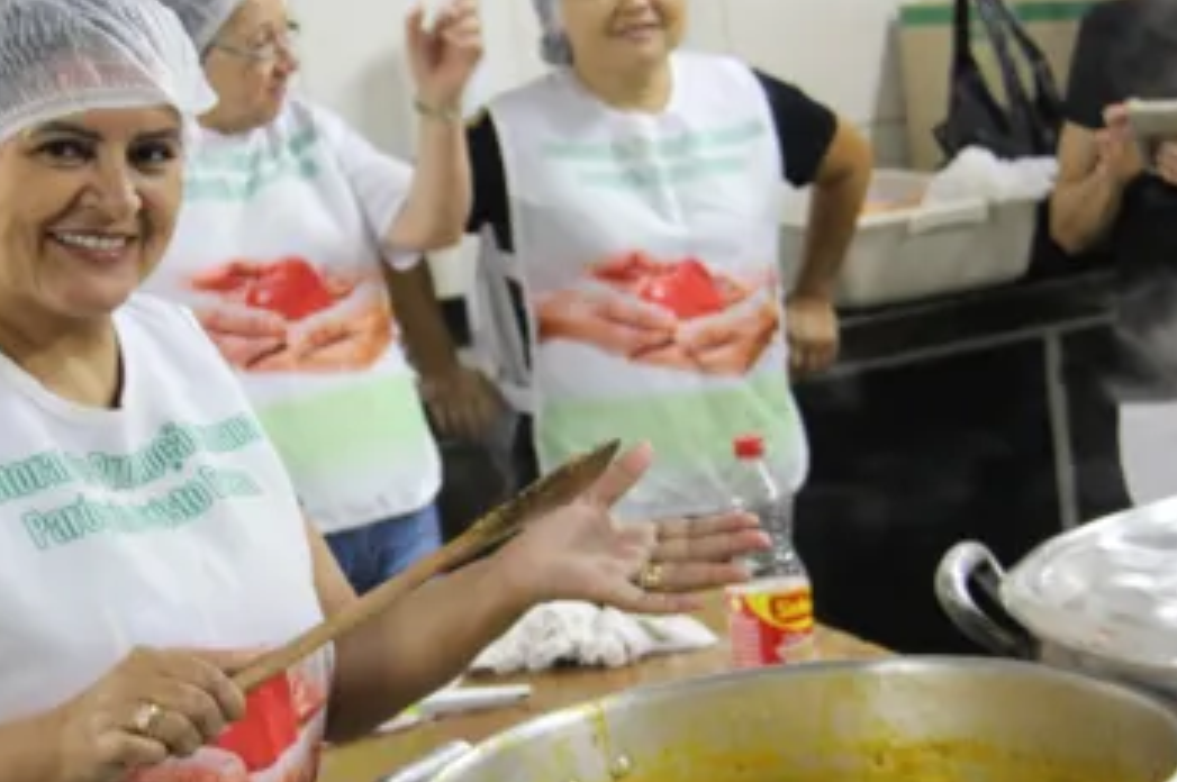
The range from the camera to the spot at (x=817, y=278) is 2.9 m.
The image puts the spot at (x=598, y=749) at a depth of 2.4 m.
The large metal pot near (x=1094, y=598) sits 2.5 m from the camera.
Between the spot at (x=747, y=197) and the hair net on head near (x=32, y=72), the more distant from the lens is the spot at (x=747, y=197).
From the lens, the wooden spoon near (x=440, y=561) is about 2.4 m away.
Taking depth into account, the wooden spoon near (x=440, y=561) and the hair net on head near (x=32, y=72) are 0.5 m apart.
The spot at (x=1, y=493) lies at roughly 2.2 m from the camera.
